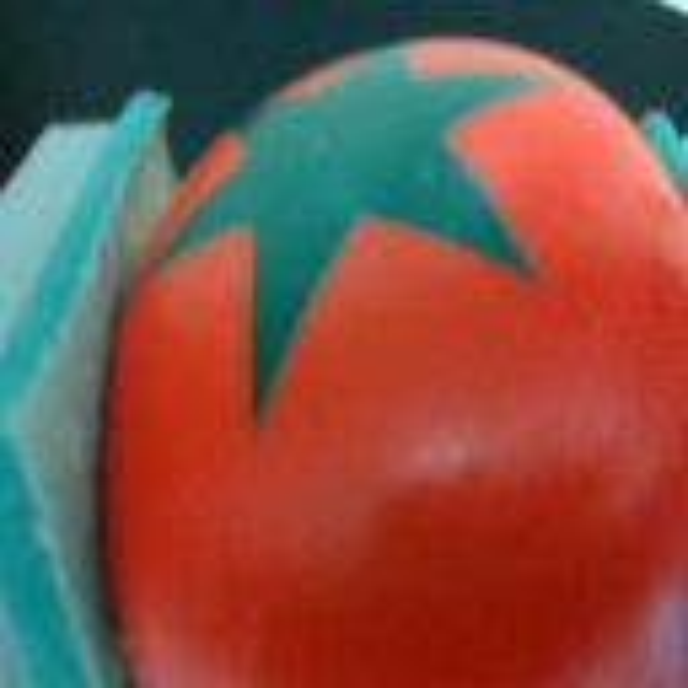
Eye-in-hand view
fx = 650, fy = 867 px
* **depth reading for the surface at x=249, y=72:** 144 millimeters
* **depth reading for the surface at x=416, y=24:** 145 millimeters
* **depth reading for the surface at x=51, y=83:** 143 millimeters
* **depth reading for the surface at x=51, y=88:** 143 millimeters
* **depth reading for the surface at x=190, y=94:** 144 millimeters
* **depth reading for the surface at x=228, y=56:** 142 millimeters
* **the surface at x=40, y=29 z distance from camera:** 138 millimeters
